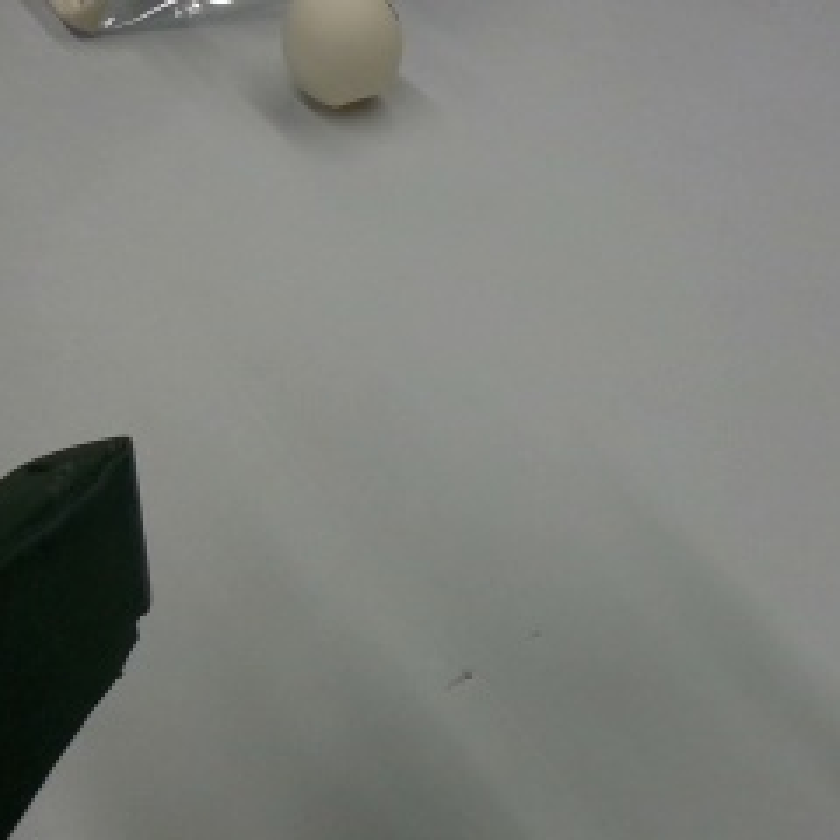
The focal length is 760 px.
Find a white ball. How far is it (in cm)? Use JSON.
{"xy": [337, 43], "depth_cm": 23.7}
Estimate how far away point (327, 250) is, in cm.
22.2
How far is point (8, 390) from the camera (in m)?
0.180
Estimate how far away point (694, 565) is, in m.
0.177
